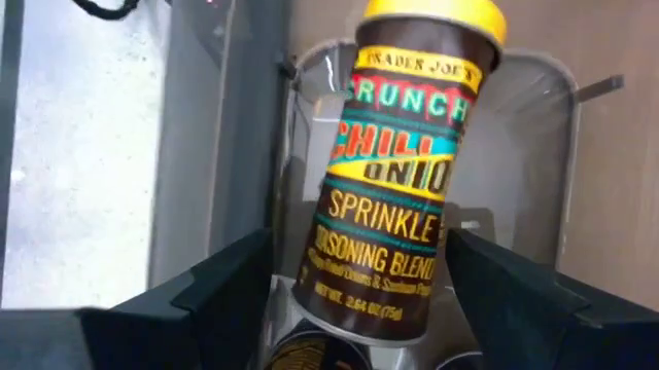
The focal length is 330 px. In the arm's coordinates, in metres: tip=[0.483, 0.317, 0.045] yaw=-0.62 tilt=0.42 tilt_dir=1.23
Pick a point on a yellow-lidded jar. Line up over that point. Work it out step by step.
Yellow-lidded jar: at (396, 176)
Spot straight below the gripper: (363, 246)
Gap right in the image ≈ 0.009 m
Gap up in the image ≈ 0.021 m
Image right, in the arm's axes = (cos(yaw), sin(yaw)) = (cos(-0.62), sin(-0.62)) = (0.814, -0.581)
Image up, in the arm's axes = (-sin(yaw), cos(yaw)) = (0.581, 0.814)
Move = gap right × image right + gap up × image up = 0.009 × (0.814, -0.581) + 0.021 × (0.581, 0.814) = (0.020, 0.012) m
Target = tip + move = (0.483, 0.317) + (0.020, 0.012) = (0.503, 0.329) m
Length of the move = √(0.020² + 0.012²) = 0.023 m
Already lined up (within 0.02 m)? 0.023 ≥ 0.02, so no
